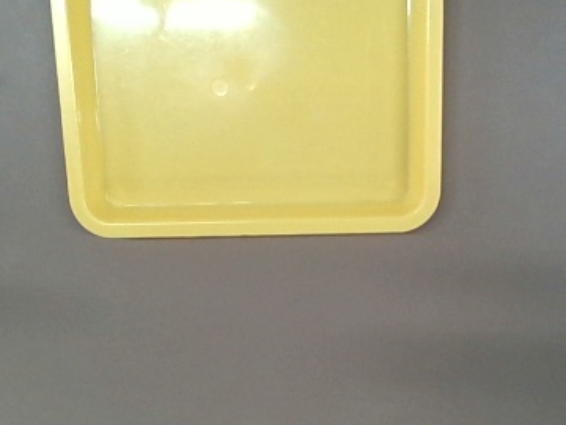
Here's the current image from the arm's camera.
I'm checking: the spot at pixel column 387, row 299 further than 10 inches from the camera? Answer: yes
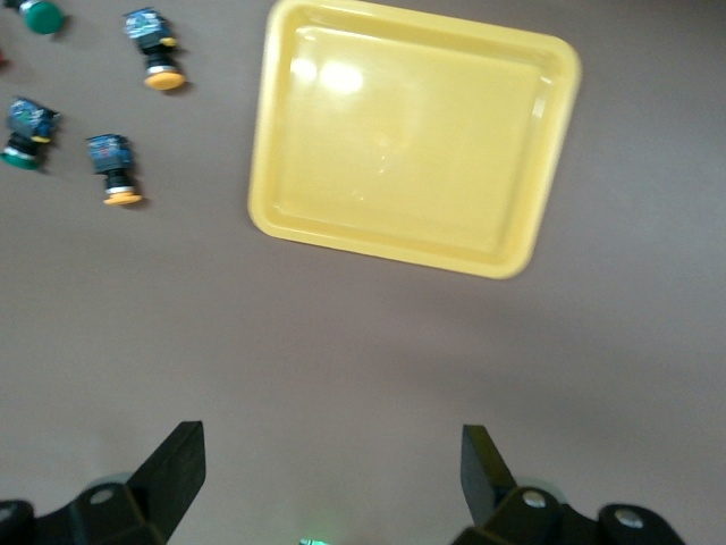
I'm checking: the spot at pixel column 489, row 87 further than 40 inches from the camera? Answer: no
